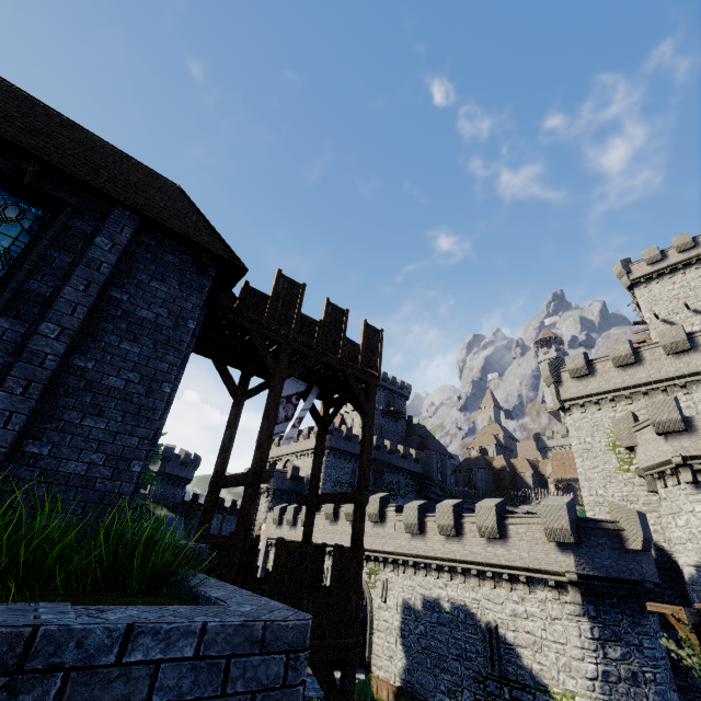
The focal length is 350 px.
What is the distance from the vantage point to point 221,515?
51.4 m

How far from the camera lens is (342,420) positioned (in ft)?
225

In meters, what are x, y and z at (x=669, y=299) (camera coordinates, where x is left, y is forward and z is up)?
(-31.54, 34.62, 5.03)

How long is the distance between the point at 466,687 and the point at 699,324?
116 feet

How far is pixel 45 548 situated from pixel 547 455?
91.3m

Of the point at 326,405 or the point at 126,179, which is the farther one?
the point at 326,405

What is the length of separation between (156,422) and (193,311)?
2499mm

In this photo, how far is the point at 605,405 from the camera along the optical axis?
85.0ft

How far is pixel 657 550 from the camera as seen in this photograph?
2092 centimetres

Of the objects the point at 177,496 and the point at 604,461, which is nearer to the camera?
the point at 604,461

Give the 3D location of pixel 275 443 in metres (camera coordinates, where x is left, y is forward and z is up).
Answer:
(12.78, 59.69, -15.76)

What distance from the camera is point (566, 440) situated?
7600 centimetres

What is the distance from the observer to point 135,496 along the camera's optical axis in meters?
7.47

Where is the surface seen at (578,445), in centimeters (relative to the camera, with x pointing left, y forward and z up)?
(-1711, 2627, -710)

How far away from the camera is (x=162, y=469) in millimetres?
44844

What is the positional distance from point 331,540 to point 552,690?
18681mm

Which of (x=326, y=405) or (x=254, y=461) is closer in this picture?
(x=254, y=461)

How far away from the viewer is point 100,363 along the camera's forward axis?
6.32 m

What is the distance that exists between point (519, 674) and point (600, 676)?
379 centimetres

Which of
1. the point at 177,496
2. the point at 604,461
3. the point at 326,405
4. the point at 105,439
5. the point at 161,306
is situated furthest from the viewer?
the point at 177,496

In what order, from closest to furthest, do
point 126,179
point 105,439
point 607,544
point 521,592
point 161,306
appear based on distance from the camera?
1. point 105,439
2. point 161,306
3. point 126,179
4. point 607,544
5. point 521,592

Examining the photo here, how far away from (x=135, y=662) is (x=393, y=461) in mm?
56781

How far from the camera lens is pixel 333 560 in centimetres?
998
